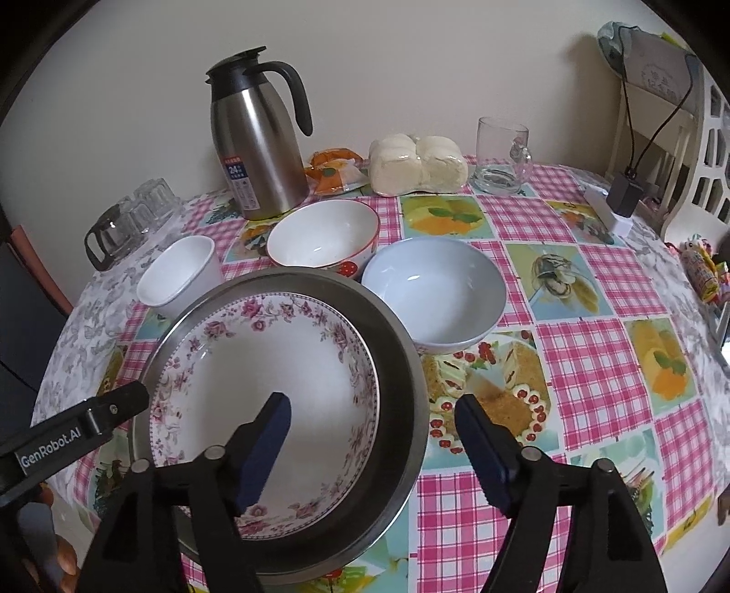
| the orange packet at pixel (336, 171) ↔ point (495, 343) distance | 337 mm. |
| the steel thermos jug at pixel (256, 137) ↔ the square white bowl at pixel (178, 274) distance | 216 mm. |
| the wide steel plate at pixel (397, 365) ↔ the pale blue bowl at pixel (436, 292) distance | 109 mm. |
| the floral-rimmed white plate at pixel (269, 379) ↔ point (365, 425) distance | 92 mm. |
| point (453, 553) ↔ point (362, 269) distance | 239 mm. |
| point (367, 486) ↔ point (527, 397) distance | 150 mm. |
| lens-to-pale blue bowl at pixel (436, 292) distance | 250 mm. |
